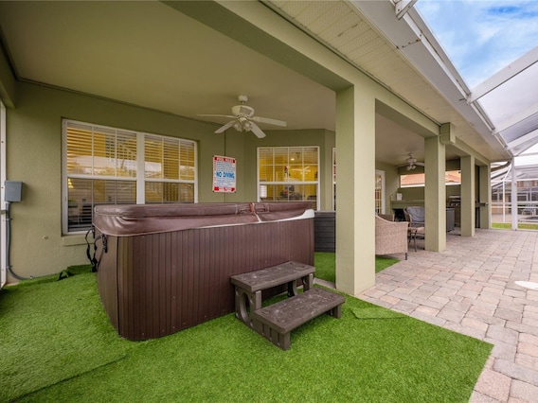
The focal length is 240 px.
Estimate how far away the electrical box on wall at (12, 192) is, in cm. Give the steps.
Edge pixels: (13, 180), (13, 202)
Real span: about 29.7 cm
Apparent span = 202 - 180 = 22 px
Depth = focal length * real span / apparent span = 240 * 29.7 / 22 = 324.0 cm
